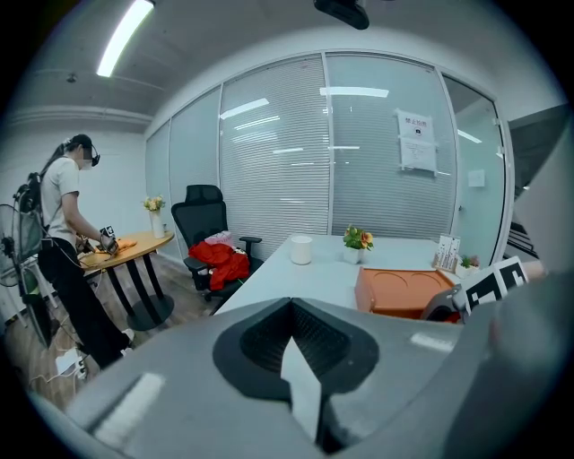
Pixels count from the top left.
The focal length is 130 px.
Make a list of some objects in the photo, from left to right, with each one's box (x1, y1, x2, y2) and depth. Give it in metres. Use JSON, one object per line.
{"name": "black office chair", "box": [171, 185, 263, 312], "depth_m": 1.043}
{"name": "red cloth", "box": [188, 241, 249, 290], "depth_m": 0.900}
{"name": "pink cloth", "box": [204, 230, 233, 247], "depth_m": 1.093}
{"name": "white cylindrical container", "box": [291, 236, 312, 264], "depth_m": 0.491}
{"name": "potted flower plant", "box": [343, 225, 374, 264], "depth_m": 0.449}
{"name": "white flower vase", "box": [344, 247, 364, 264], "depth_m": 0.479}

